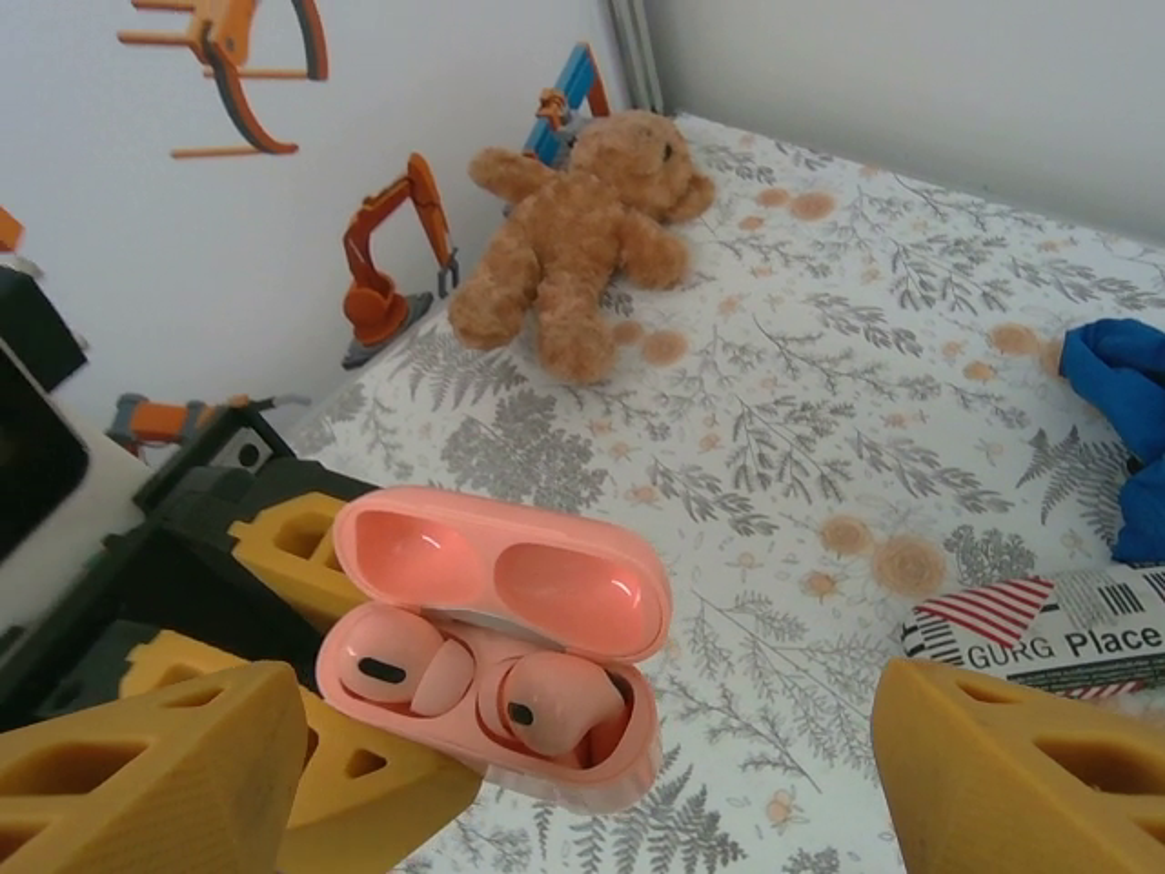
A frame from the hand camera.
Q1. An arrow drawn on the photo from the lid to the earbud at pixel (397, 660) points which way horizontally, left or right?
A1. Left

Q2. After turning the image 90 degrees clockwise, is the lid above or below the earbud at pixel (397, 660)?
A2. Below

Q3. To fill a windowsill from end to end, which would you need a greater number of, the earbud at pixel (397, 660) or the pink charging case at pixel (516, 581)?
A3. The earbud

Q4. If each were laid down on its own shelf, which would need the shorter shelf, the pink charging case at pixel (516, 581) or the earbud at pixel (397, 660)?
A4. The earbud

